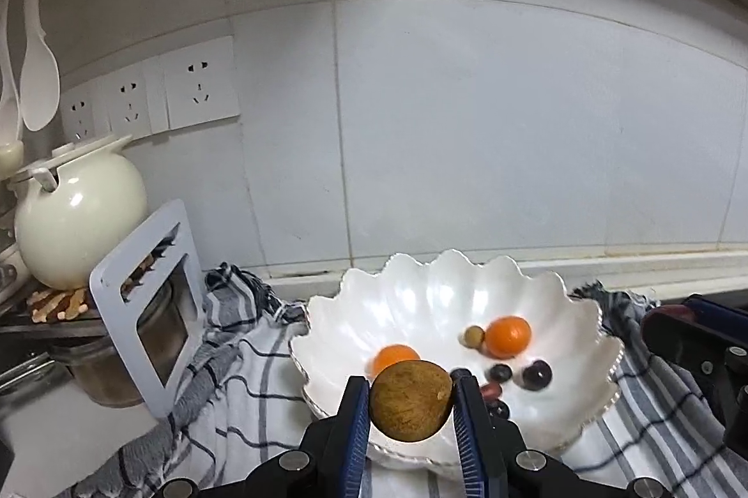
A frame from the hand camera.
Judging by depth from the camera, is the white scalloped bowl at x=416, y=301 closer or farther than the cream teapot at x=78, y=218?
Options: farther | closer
farther
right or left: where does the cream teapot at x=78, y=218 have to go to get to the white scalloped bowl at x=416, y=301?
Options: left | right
right
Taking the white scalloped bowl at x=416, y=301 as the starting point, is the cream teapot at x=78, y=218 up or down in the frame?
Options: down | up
up
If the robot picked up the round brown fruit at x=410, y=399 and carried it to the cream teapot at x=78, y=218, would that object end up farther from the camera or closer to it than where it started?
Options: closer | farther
farther
